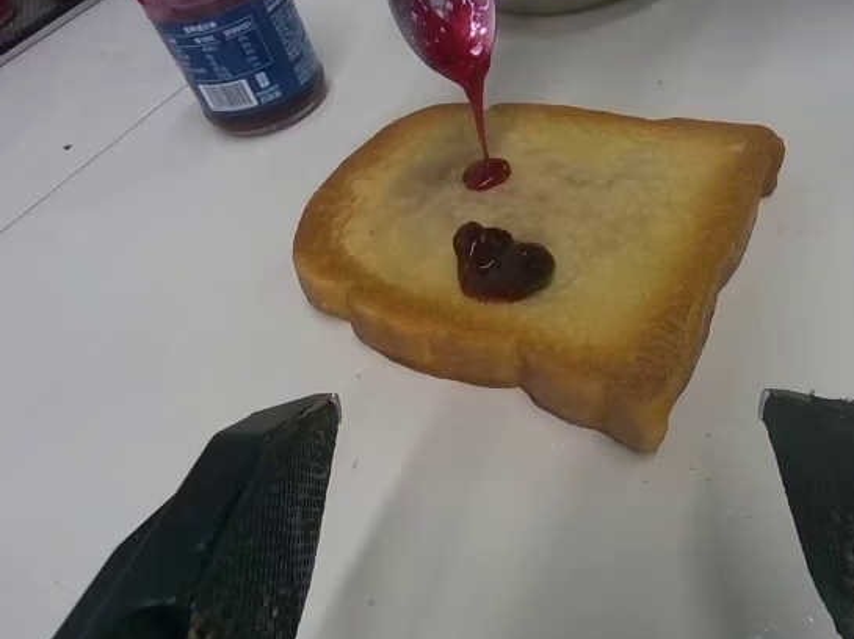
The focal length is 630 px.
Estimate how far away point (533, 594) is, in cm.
13.9
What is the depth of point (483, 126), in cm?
18.8
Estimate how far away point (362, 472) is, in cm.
16.6
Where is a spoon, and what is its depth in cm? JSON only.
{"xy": [445, 18], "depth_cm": 16.0}
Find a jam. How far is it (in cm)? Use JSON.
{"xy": [229, 43], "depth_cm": 24.4}
